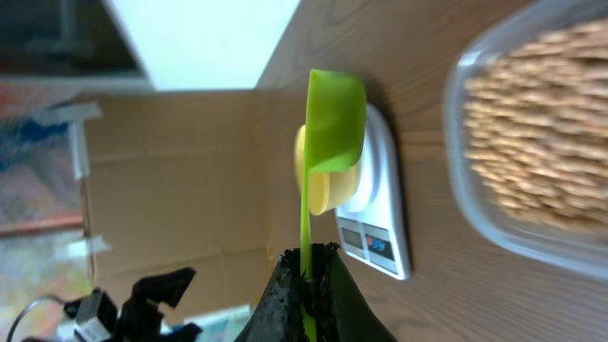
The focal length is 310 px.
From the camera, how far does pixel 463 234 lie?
27.9 centimetres

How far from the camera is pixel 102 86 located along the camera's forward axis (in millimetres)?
1029

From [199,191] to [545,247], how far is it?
1076 millimetres

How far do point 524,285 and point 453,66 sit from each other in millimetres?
185

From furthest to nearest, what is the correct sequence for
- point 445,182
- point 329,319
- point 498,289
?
point 445,182
point 498,289
point 329,319

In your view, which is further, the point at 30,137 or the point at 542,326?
the point at 30,137

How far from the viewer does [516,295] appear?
0.767 ft

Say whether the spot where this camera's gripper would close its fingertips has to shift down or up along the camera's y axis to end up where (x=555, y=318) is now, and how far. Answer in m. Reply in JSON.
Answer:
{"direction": "down", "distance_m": 0.067}

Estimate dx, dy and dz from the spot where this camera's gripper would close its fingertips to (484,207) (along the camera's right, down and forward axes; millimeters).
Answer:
(104, -13, 78)

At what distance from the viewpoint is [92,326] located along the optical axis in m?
0.347

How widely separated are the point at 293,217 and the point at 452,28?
0.630 m

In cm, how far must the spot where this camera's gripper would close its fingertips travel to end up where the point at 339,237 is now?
46.2

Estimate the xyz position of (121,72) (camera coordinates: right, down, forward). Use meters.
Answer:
(-0.577, -0.310, 0.981)

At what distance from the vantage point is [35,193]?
3.305 feet

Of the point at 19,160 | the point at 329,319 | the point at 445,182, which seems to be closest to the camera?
the point at 329,319

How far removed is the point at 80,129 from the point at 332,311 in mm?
1221

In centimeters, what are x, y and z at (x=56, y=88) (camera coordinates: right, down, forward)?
(-81.8, -27.0, 102.1)

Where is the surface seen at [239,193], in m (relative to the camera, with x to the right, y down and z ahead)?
(-0.227, 0.089, 1.146)

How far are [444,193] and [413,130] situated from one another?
0.244ft

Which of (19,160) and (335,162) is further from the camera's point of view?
(19,160)

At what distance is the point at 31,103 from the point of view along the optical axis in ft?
3.311

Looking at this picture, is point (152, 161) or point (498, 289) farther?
point (152, 161)

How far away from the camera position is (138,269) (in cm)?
104.3

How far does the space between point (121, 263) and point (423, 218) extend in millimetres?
1051

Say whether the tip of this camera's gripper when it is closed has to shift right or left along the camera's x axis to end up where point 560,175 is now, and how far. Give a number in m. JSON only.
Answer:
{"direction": "right", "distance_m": 0.124}

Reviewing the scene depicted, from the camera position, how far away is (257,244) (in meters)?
1.159

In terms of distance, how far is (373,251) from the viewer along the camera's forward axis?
40.1 cm
